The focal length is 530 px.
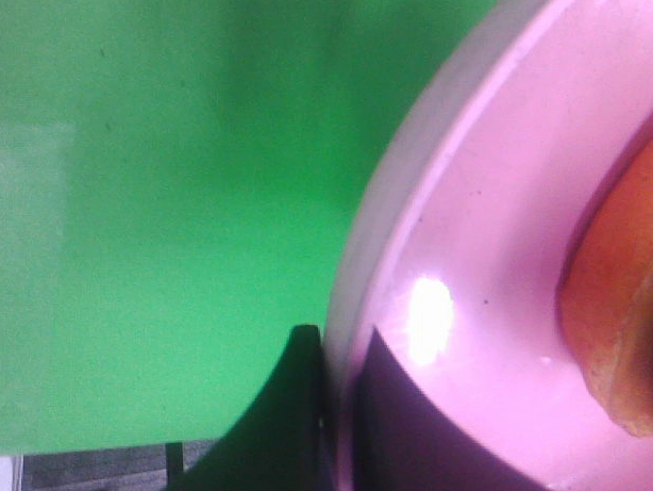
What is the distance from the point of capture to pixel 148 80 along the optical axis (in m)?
0.162

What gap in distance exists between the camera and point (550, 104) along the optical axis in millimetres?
121

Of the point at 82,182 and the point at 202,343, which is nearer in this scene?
the point at 82,182

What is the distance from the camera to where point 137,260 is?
0.185 metres

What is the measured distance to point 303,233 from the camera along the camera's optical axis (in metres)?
0.208

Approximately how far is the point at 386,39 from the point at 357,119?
30 millimetres

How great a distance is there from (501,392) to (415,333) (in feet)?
0.129

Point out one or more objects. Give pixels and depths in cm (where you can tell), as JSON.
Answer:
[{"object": "pink plate", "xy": [481, 255], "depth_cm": 13.4}, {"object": "burger", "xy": [619, 308]}]

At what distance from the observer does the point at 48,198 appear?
0.541ft

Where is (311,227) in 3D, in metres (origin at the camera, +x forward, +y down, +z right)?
(0.208, -0.007, -0.006)

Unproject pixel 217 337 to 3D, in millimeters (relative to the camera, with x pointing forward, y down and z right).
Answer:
(211, 36, -43)

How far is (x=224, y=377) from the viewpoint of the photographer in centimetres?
22.0

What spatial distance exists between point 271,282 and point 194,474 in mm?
146

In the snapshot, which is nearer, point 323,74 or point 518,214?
point 518,214

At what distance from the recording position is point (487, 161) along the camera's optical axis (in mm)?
121

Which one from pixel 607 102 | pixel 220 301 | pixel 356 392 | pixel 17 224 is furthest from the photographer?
pixel 220 301

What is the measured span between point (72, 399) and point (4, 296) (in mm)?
51

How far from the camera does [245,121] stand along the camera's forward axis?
0.180 metres
